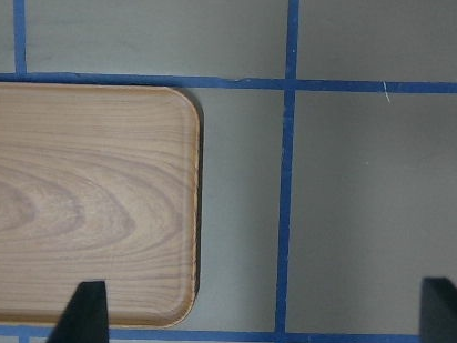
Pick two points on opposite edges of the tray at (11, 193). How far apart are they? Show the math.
Real span ≈ 22.5 cm
Edges: (26, 323), (32, 83)
Span in pixels = √((32 - 26)² + (323 - 83)²) = 240 px
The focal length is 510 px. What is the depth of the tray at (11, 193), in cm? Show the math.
Depth = focal length · real span / span in pixels = 510 · 22.5 / 240 = 47.8 cm
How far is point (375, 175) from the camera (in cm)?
47.2
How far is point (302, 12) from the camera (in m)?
0.458
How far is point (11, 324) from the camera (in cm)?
48.1
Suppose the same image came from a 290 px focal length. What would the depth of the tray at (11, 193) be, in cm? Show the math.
Depth = focal length · real span / span in pixels = 290 · 22.5 / 240 = 27.2 cm
